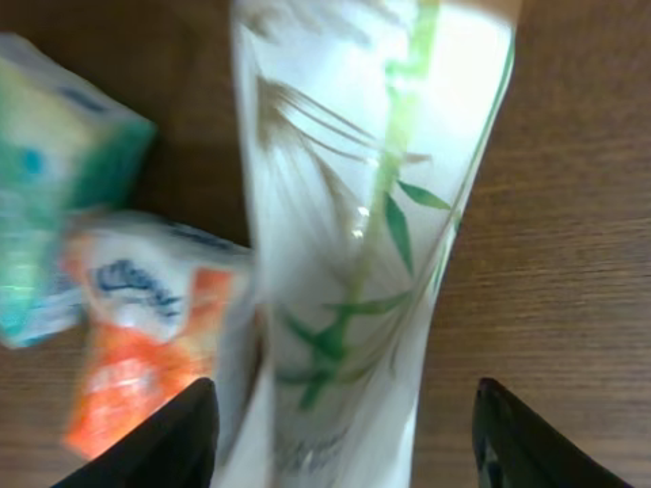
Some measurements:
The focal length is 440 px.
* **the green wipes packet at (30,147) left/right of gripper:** left
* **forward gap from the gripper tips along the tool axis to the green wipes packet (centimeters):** 4.0
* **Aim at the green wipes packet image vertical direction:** up
